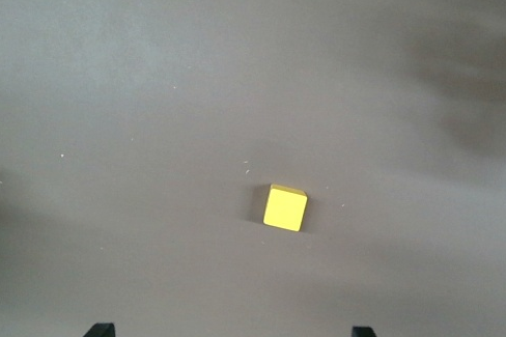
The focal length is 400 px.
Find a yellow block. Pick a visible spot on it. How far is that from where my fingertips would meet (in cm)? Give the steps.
Where the fingertips would meet: at (237, 336), depth ~ 16.4 cm
Yellow block: at (285, 209), depth ~ 53.9 cm
Forward = object depth - fingertip depth = 53.9 - 16.4 = 37.5 cm
Right of the fingertips ~ 4.0 cm
Down from the fingertips ~ -3.3 cm
Straight-line distance = sqrt(forward**2 + right**2 + down**2) = sqrt(37.5**2 + 4.0**2 + (-3.3)**2) = 37.9 cm
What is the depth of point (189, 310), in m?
0.61
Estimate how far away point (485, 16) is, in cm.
54.1
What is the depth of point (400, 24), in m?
0.54
